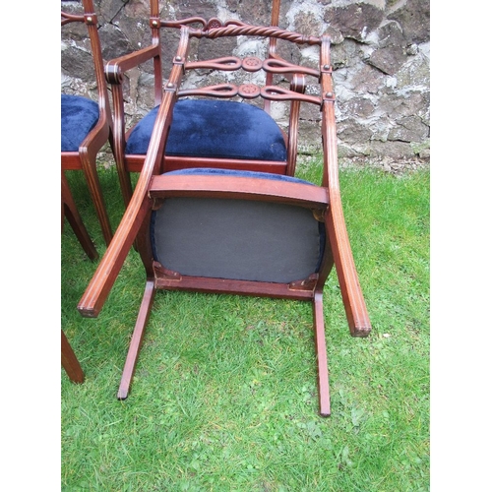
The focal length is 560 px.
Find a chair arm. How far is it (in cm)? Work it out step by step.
Location: (128, 63)
Opposite edges: (105, 76), (158, 46)
Span in the image = sqrt((158 - 105)^2 + (76 - 46)^2) = 61 px
Physical span ≈ 16.7 cm
Depth = focal length * physical span / span in the image = 560 * 16.7 / 61 = 153.3 cm
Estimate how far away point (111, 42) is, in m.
1.995
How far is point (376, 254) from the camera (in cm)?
188.2
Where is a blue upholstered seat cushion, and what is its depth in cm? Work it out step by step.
Location: (237, 235)
Opposite edges: (151, 227), (324, 243)
Span in the image = sqrt((324 - 151)^2 + (243 - 227)^2) = 174 px
Physical span ≈ 44.4 cm
Depth = focal length * physical span / span in the image = 560 * 44.4 / 174 = 142.9 cm
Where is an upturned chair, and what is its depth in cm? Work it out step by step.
Location: (237, 211)
Opposite edges: (125, 397), (252, 28)
Span in the image = sqrt((252 - 125)^2 + (397 - 28)^2) = 390 px
Physical span ≈ 97.0 cm
Depth = focal length * physical span / span in the image = 560 * 97.0 / 390 = 139.3 cm
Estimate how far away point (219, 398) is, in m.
1.464
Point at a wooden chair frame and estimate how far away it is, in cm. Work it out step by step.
Location: (234, 191)
Opposite edges: (122, 398), (281, 31)
Span in the image = sqrt((281 - 122)^2 + (398 - 31)^2) = 400 px
Physical span ≈ 89.6 cm
Depth = focal length * physical span / span in the image = 560 * 89.6 / 400 = 125.4 cm
